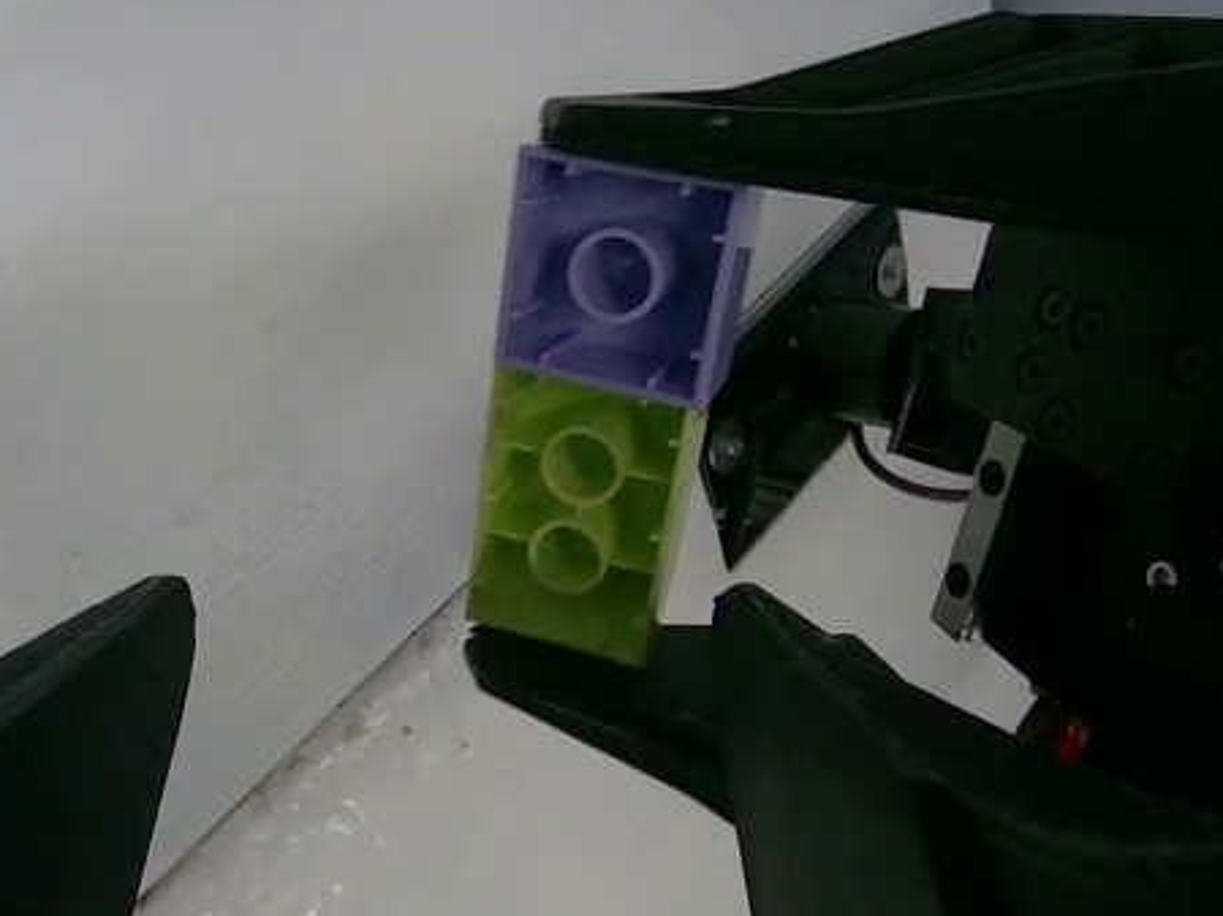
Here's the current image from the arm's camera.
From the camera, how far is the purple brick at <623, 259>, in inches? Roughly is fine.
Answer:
6 inches
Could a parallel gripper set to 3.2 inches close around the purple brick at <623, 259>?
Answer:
yes
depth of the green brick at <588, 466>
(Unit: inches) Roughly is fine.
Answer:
6 inches
